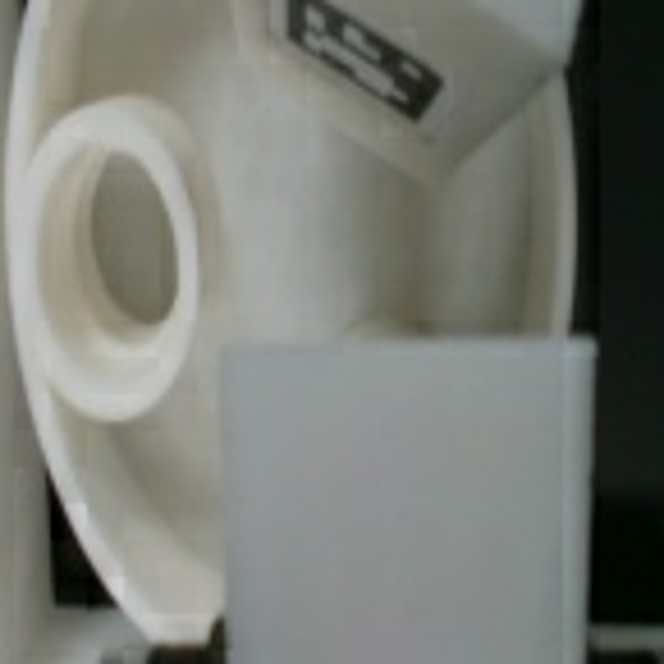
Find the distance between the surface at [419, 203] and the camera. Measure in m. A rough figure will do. 0.15 m.
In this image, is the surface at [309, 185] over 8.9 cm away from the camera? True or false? True.
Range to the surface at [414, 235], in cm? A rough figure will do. 15 cm.
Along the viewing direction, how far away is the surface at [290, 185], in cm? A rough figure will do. 15 cm.
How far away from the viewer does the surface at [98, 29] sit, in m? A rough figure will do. 0.15 m.
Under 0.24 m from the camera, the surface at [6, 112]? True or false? True.
